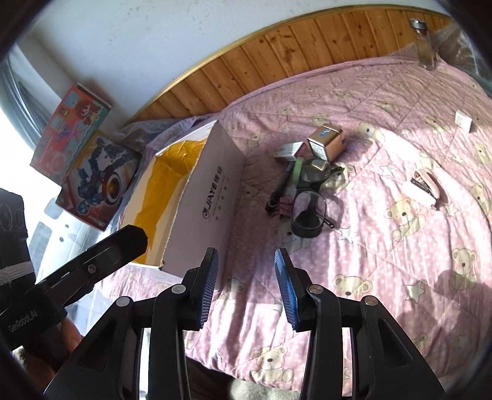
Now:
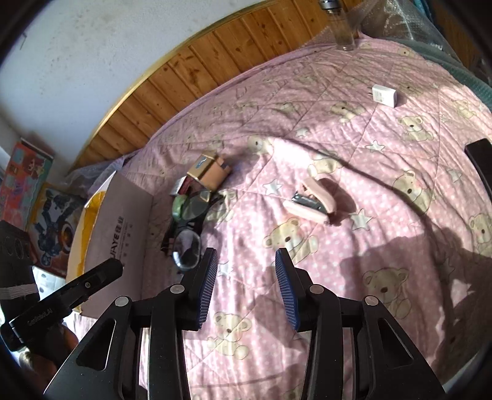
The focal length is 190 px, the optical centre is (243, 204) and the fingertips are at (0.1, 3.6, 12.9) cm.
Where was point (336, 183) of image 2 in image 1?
[435, 179]
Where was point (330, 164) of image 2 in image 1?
[431, 163]
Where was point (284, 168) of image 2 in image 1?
[396, 157]
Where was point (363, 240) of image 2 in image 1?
[453, 225]
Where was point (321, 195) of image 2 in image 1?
[431, 183]
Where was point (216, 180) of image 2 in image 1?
[334, 153]
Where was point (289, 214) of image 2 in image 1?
[404, 194]
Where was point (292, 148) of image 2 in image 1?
[403, 142]
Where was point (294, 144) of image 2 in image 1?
[404, 140]
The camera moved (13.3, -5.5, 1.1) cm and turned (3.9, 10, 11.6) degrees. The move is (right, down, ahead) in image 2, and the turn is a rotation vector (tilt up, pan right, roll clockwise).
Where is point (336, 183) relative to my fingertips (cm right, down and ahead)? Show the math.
Same point in image 1: (435, 179)
Lens distortion: too large to triangulate
Estimated depth ≈ 21.6 cm
Right of the camera ≈ 11.6 cm
Down from the camera ≈ -2.6 cm
Offset = (right, down, depth) - fingertips = (11.6, -2.6, 21.6) - (0.1, 3.6, 12.9) = (11.5, -6.2, 8.7) cm
Is that point where the fingertips would close? no
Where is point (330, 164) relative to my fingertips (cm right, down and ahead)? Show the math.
Same point in image 1: (431, 163)
Lens distortion: too large to triangulate
Estimated depth ≈ 22.6 cm
Right of the camera ≈ 11.3 cm
Down from the camera ≈ -5.1 cm
Offset = (right, down, depth) - fingertips = (11.3, -5.1, 22.6) - (0.1, 3.6, 12.9) = (11.2, -8.7, 9.7) cm
Is that point where the fingertips would close? no
